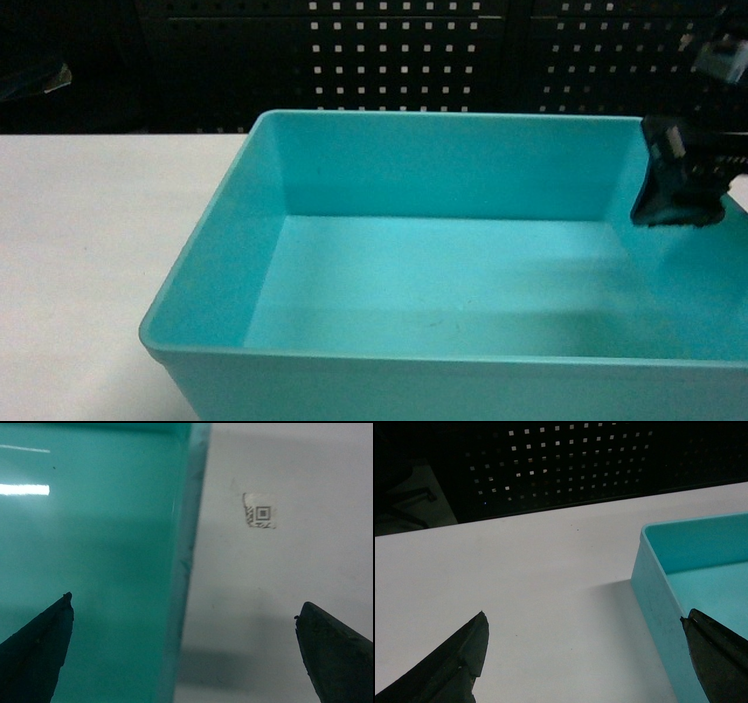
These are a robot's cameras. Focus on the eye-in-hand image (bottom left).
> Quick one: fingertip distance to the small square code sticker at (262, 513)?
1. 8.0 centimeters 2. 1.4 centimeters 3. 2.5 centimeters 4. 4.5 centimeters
1
